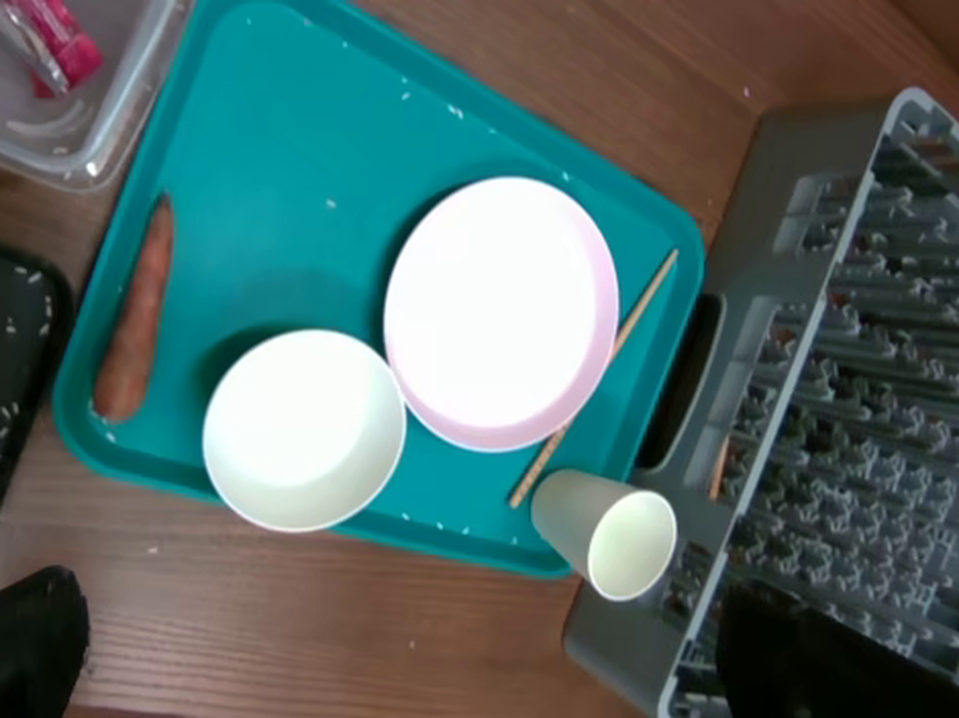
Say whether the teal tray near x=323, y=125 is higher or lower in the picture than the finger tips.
Higher
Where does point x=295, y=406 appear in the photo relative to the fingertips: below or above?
Above
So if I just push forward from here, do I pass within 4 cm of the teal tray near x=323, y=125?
No
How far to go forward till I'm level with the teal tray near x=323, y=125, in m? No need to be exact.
0.35 m
